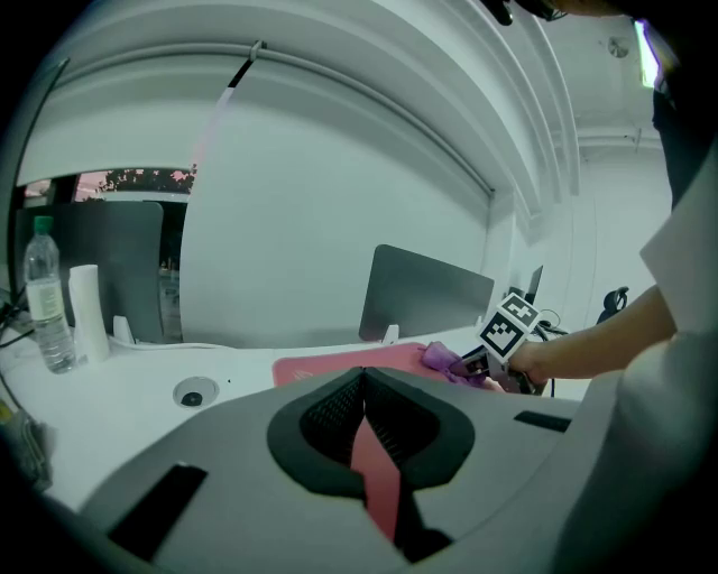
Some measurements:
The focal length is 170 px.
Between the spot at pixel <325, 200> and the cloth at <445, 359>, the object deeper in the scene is the spot at pixel <325, 200>.
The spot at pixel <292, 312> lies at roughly 22.1 in from the camera.
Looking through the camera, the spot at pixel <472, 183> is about 37.7 in away.
